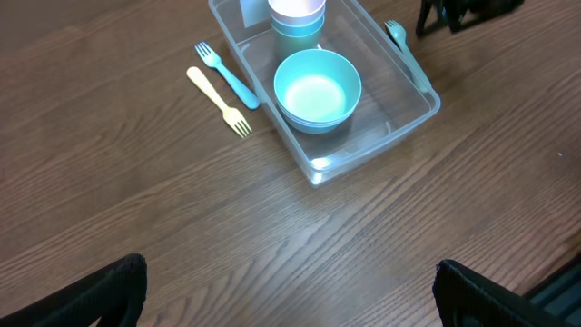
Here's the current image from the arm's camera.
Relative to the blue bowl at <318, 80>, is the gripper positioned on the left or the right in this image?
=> left
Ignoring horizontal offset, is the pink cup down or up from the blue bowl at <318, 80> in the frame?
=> up
